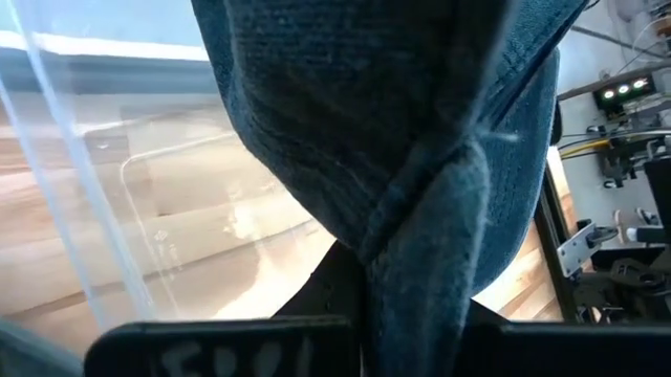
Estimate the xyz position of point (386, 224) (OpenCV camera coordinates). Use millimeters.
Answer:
(10, 7, 75)

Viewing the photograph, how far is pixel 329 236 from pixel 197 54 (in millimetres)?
202

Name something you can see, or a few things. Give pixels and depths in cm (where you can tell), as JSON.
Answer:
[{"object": "blue fabric", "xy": [419, 157], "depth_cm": 6.9}, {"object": "clear bin", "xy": [200, 230]}]

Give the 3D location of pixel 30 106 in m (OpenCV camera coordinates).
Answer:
(-0.201, -0.056, 0.220)

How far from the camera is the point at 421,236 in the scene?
0.216 ft

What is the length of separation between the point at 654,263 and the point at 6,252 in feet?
2.402

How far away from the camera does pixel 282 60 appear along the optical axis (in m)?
0.075

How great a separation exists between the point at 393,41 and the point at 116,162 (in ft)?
0.809

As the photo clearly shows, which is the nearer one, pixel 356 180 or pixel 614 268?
pixel 356 180

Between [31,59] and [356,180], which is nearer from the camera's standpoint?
[356,180]

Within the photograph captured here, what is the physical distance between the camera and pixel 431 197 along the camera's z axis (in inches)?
2.57

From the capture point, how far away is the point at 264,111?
0.275 ft

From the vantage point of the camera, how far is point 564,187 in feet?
2.165

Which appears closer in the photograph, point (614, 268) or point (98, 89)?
point (98, 89)

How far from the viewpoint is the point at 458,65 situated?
62 millimetres

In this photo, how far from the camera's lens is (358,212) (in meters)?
0.081

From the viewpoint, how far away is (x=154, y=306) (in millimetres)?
238

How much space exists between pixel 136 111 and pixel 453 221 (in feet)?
0.885
